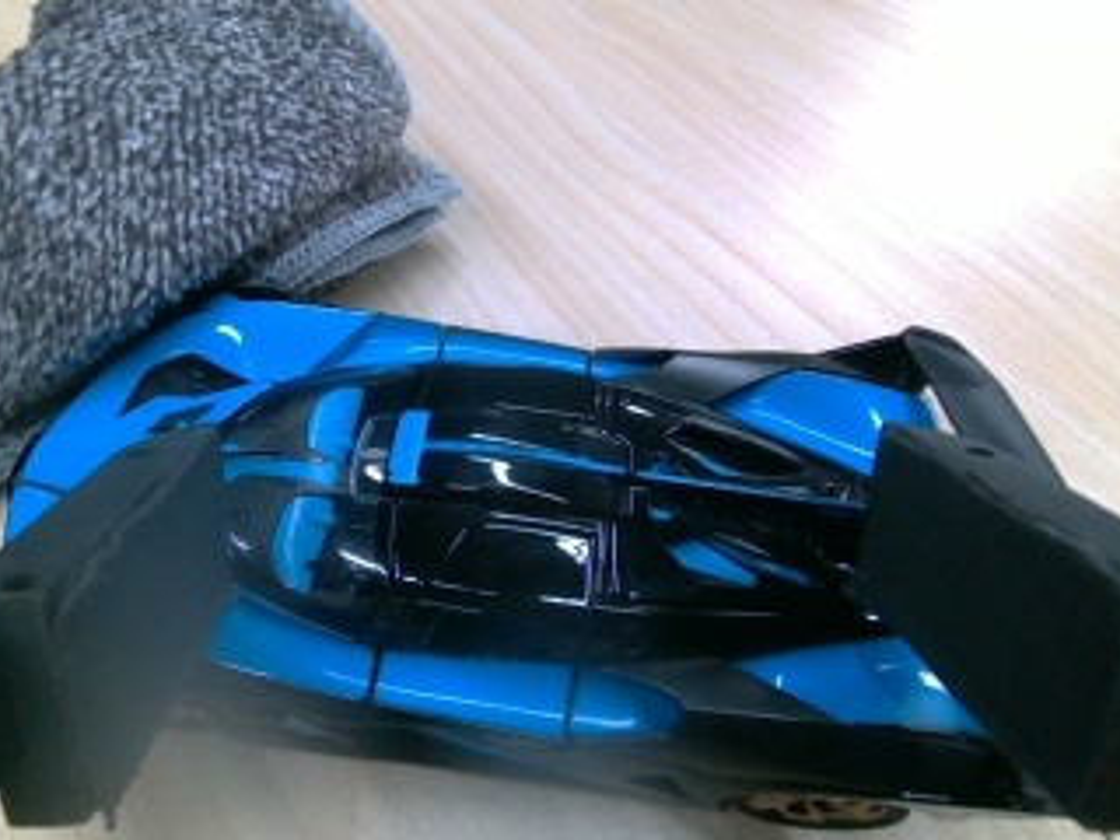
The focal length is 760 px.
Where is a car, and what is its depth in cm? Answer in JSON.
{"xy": [544, 523], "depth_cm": 9.8}
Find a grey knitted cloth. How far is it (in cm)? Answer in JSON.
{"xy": [169, 155], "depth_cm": 12.1}
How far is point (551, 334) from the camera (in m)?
0.160
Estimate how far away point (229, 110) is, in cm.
12.8
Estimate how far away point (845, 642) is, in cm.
9.5
